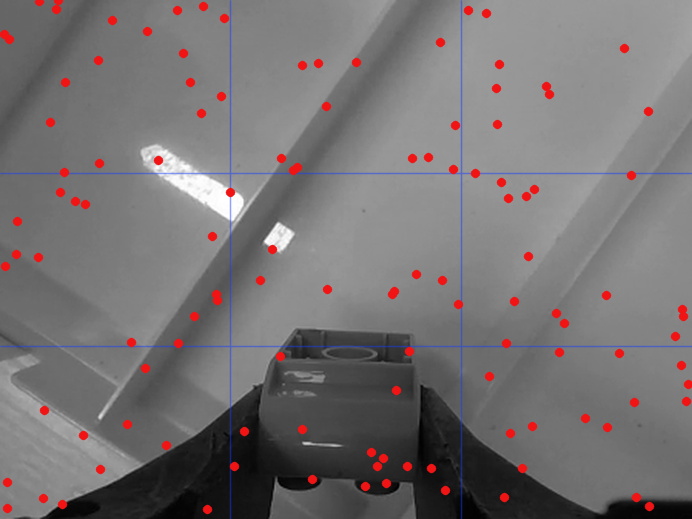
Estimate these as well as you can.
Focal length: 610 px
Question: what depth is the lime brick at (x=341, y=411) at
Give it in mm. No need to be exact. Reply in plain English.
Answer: It's about 124mm away.

